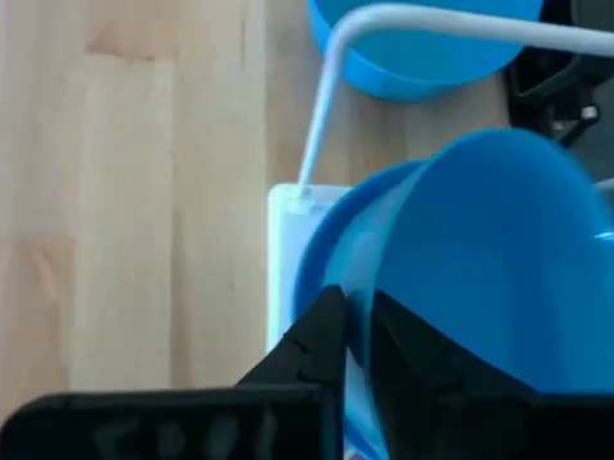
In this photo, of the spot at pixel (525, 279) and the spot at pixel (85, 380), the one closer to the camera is the spot at pixel (525, 279).
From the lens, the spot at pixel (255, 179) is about 21.3 centimetres away.
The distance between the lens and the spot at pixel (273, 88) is 22.0 centimetres.
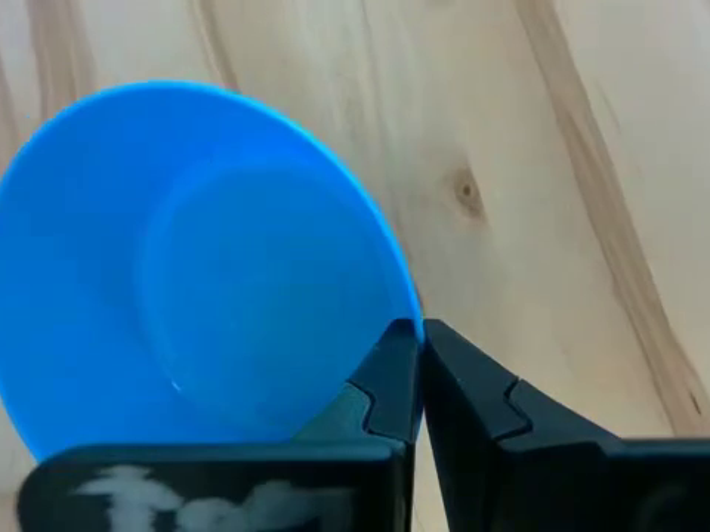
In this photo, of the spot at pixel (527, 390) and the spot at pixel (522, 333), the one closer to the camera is the spot at pixel (527, 390).
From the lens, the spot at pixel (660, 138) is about 15.1 centimetres away.
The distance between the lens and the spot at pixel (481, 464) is 6.4 centimetres.
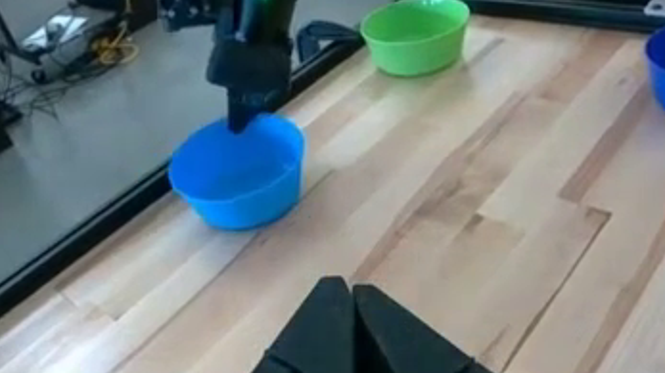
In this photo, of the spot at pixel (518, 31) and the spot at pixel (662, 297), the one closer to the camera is the spot at pixel (662, 297).
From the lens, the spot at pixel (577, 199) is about 47.9 centimetres away.
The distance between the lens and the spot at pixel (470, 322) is 40.7 centimetres.
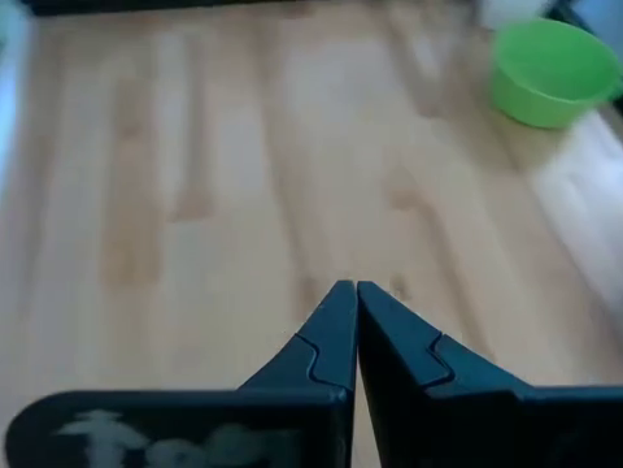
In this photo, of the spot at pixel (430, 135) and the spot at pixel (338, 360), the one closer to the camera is the spot at pixel (338, 360).
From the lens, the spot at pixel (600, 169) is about 37.6 centimetres away.
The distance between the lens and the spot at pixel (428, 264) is 32.1 centimetres.
